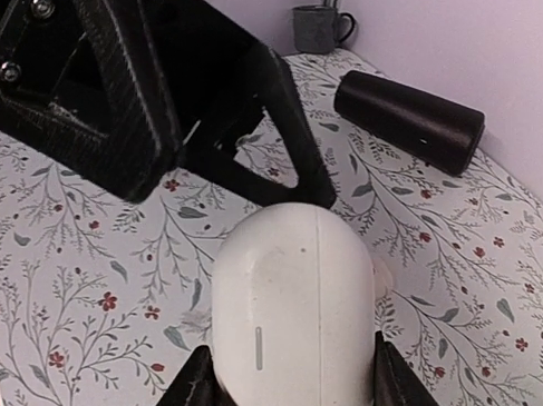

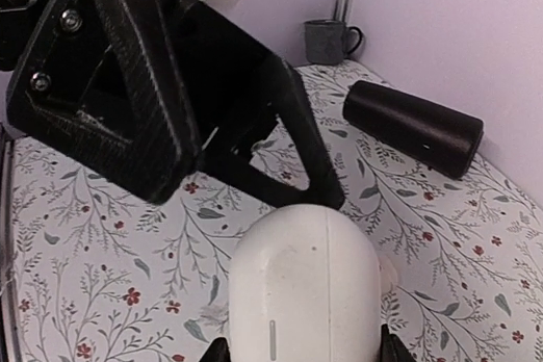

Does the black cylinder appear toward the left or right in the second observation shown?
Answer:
Right
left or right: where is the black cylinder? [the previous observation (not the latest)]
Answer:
Right
